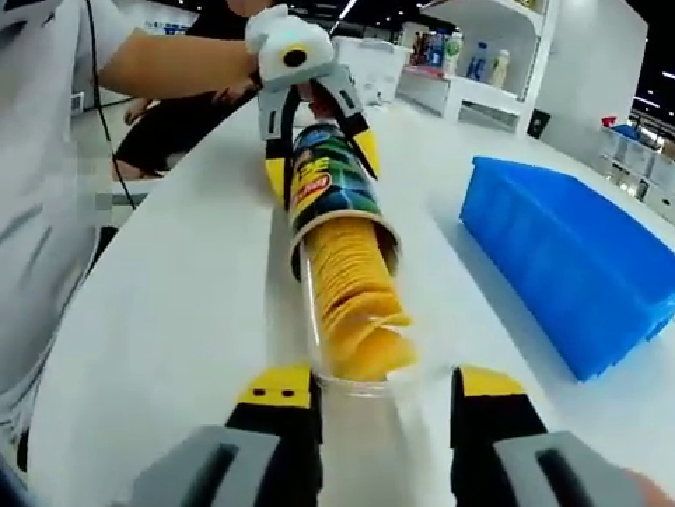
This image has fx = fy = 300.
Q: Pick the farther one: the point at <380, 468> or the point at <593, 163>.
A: Of the point at <380, 468> and the point at <593, 163>, the one farther from the camera is the point at <593, 163>.
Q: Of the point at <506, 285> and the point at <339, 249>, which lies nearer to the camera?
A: In the depth comparison of the point at <506, 285> and the point at <339, 249>, the closer one is the point at <339, 249>.
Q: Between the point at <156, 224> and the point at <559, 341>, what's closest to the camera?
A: The nearer to the camera, of the point at <156, 224> and the point at <559, 341>, is the point at <559, 341>.
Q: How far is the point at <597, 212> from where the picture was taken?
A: The distance between the lens and the point at <597, 212> is 0.239 meters.
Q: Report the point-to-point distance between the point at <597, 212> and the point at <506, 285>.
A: The point at <506, 285> lies at a distance from the point at <597, 212> of about 0.169 meters.
